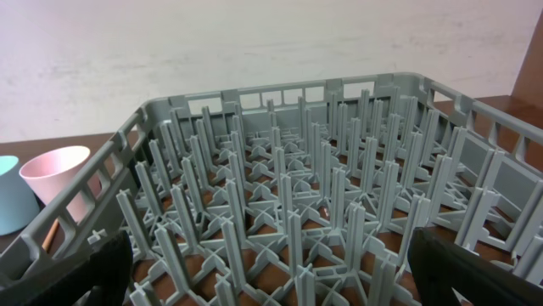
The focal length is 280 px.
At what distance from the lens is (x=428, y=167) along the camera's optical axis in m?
0.40

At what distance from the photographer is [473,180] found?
35.2 cm

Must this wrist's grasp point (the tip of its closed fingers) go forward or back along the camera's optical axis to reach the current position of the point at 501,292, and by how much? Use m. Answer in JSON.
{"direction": "back", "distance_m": 0.037}

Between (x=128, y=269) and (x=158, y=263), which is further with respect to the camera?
(x=158, y=263)

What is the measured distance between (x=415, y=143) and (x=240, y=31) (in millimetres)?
380

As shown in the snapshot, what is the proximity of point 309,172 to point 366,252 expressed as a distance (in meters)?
0.15

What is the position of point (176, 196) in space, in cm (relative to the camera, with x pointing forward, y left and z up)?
(26.2, 8.8, -4.3)

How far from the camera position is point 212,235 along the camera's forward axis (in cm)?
31.6

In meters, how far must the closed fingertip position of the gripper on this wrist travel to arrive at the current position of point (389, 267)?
0.14

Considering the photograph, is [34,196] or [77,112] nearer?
[34,196]

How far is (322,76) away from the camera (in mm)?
576

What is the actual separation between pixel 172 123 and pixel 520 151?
49.2cm

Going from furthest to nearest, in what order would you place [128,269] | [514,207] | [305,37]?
[305,37] → [514,207] → [128,269]

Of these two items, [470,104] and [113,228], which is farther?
[470,104]

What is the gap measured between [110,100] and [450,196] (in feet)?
2.08

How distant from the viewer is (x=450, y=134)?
404 mm

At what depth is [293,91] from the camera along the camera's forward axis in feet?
1.61

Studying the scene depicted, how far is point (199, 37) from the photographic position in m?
0.53

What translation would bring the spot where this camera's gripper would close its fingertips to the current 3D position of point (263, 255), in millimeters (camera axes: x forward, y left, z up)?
(182, 5, -70)

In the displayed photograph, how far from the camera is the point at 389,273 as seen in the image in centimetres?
19.3

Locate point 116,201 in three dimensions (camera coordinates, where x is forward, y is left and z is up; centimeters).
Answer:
(33.7, 18.7, -6.1)

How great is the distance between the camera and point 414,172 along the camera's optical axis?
33.8cm

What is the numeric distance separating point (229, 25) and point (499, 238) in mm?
515

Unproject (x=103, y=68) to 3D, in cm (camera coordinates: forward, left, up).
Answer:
(55.4, 33.4, 16.8)

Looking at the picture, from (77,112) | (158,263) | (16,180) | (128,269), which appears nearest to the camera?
(128,269)

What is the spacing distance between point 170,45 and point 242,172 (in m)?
0.32

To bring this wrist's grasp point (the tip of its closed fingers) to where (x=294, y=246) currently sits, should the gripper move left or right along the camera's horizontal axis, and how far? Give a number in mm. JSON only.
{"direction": "right", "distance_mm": 22}
